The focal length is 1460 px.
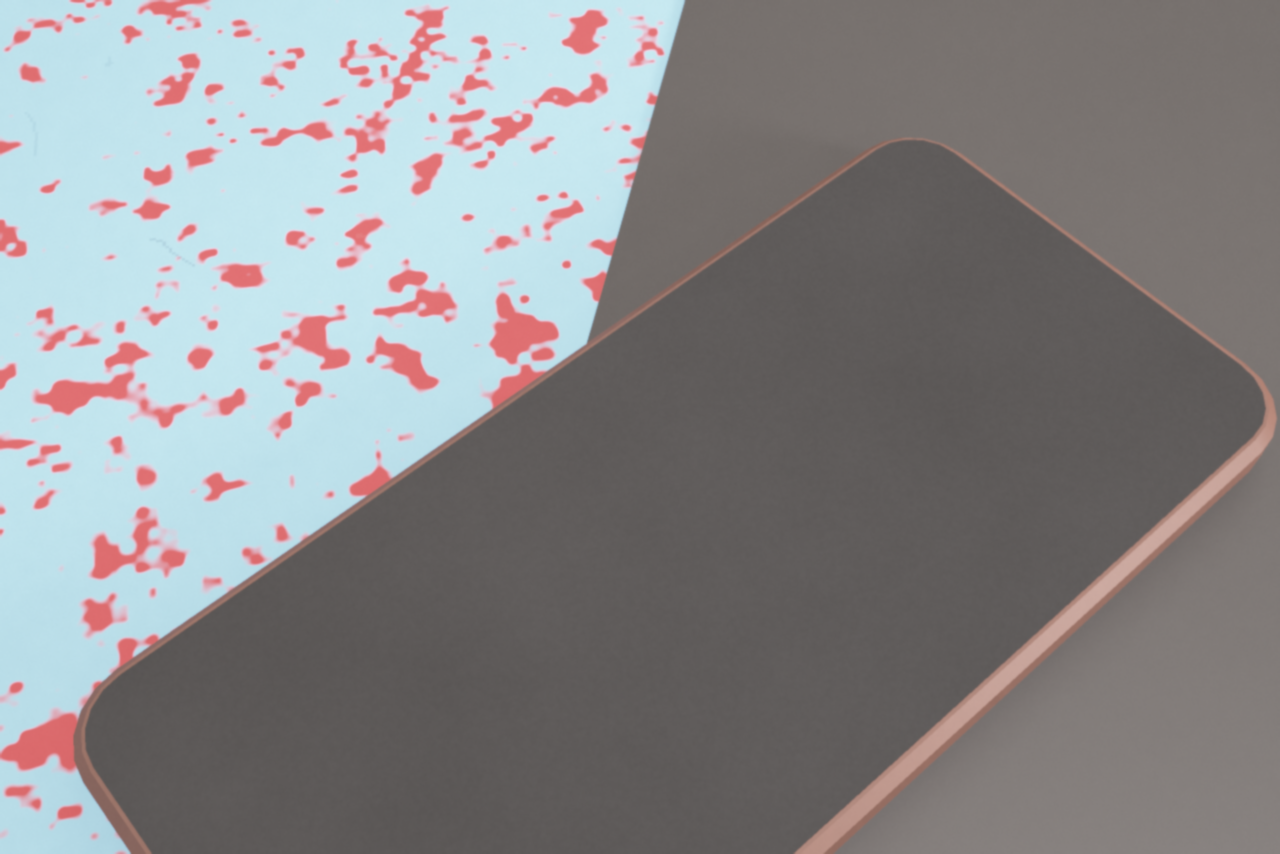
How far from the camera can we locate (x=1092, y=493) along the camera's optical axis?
19.5 centimetres

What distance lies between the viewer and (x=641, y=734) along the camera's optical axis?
0.583 ft

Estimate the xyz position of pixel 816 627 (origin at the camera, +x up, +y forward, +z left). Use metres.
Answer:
(-0.025, 0.185, -0.022)

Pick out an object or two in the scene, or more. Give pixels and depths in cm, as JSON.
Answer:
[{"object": "phone", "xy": [705, 555], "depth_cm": 19.1}]

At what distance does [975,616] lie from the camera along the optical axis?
0.609ft

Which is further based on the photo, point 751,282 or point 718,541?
point 751,282

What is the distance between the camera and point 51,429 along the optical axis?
0.214 m

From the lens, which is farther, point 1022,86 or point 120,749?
point 1022,86

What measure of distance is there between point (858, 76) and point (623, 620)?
0.113 metres

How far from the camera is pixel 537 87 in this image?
0.251m

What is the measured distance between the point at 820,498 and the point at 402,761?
64 millimetres

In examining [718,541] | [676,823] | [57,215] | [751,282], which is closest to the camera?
[676,823]

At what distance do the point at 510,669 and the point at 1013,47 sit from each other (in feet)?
0.473

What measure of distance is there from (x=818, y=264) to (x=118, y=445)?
0.106m

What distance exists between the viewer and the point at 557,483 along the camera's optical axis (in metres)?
0.197

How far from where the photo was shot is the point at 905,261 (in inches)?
8.56

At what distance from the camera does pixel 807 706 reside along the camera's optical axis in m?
0.179

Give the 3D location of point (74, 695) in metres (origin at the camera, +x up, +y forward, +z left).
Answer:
(-0.035, 0.191, 0.074)
